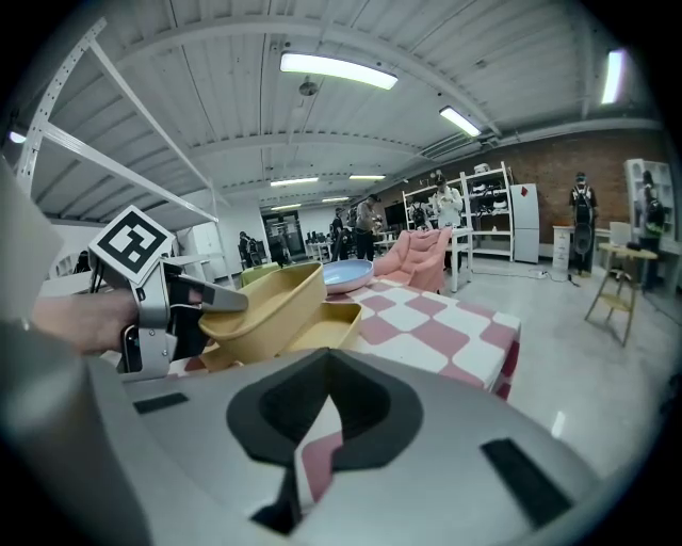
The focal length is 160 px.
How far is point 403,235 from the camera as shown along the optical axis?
6.007ft

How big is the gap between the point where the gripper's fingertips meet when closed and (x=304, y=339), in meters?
0.193

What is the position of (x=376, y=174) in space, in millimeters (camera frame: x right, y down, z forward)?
(1394, -3082, 4499)

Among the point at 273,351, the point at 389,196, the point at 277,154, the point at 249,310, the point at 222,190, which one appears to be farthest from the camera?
the point at 389,196

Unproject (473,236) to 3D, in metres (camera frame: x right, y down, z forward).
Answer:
(3.409, -0.878, 3.102)

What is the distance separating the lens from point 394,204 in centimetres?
506.3

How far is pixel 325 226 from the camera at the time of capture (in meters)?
5.563

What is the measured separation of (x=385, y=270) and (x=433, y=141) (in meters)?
3.878

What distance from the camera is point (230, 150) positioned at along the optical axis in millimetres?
1983

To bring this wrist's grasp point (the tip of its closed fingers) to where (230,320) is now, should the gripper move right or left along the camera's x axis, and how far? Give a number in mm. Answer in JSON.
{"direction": "left", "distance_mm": 127}

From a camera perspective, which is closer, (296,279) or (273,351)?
(273,351)

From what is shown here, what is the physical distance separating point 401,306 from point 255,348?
311 millimetres

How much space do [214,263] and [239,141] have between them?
3777 mm

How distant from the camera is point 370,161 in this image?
12.678 feet

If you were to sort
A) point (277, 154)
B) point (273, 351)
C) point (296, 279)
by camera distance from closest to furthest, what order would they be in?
1. point (273, 351)
2. point (296, 279)
3. point (277, 154)

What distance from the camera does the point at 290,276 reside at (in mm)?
271

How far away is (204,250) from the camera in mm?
4142

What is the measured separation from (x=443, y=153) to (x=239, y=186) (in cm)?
533.5

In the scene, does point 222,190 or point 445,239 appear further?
point 222,190

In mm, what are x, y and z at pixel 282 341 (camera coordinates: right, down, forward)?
(-49, 69, 150)

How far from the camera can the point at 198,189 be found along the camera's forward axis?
4.766 feet

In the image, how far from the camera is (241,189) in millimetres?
3716

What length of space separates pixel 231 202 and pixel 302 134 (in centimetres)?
321.1

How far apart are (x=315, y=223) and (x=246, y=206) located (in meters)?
2.327

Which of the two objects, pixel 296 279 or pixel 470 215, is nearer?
pixel 296 279

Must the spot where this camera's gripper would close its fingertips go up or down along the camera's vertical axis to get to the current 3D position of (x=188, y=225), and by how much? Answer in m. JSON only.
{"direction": "up", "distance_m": 0.584}

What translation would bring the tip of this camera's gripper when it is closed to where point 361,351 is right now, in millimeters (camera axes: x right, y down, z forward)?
(53, 70, 129)
